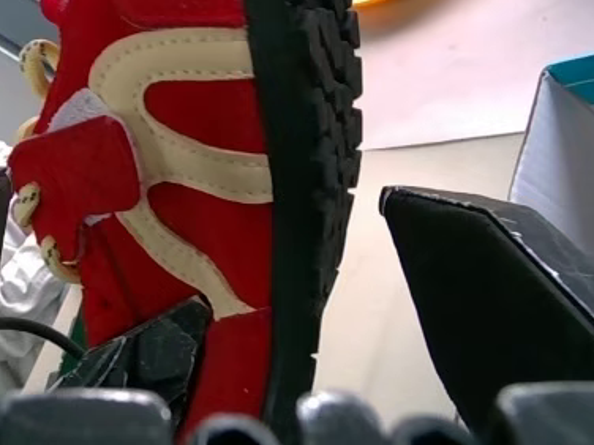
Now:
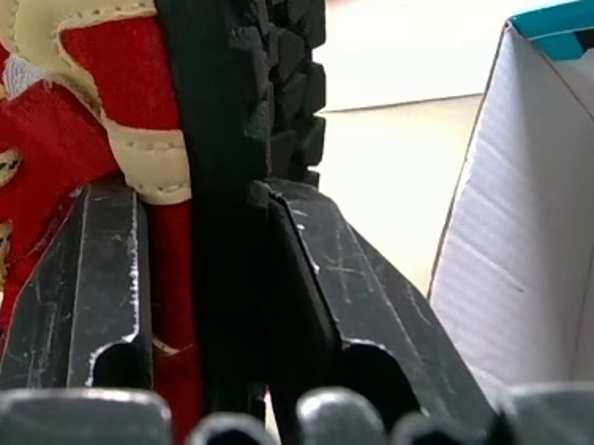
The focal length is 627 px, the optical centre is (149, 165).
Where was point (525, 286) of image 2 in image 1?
hidden
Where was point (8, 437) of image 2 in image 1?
on the gripper
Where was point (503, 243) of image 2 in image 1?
hidden
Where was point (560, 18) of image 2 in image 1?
out of view
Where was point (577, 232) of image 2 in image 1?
out of view
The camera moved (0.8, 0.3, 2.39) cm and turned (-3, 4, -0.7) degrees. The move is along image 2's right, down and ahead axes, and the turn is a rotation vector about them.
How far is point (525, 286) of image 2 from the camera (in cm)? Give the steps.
In image 1: hidden, so can't triangulate
Depth by eye ~ 20.1 cm
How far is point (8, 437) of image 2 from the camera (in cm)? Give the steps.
In image 1: it moves with the camera, so can't triangulate
Depth by eye ~ 4.6 cm
